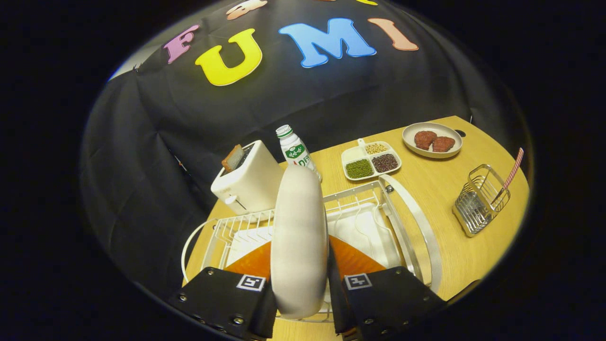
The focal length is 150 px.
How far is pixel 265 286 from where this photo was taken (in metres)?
0.063

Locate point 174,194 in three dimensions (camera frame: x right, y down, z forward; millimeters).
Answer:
(-768, 122, 657)

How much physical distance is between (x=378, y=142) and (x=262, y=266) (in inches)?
18.77

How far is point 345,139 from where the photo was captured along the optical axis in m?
0.666

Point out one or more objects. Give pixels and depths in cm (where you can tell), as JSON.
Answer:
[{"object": "milk bottle", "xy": [295, 150], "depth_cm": 34.9}, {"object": "spoon", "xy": [512, 172]}, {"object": "white wire dish rack", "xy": [364, 208]}, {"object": "cream plate", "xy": [298, 236]}, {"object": "metal wire basket", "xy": [479, 201]}, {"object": "white toaster", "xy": [248, 182], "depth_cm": 31.2}]

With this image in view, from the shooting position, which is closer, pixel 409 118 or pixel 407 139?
pixel 407 139

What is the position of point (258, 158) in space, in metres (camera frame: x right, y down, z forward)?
(-0.115, -0.048, 0.353)

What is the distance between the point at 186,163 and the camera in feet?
2.413

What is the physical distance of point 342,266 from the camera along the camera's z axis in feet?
0.277

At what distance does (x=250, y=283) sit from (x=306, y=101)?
66.0 cm

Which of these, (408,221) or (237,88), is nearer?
(408,221)

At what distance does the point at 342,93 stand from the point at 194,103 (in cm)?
70.7

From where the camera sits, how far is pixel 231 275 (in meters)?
0.064

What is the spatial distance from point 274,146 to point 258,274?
0.667 metres

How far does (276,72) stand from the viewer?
49.0cm

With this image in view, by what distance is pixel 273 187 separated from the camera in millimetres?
367

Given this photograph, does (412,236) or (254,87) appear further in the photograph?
(254,87)

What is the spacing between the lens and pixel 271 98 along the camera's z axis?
0.559 metres
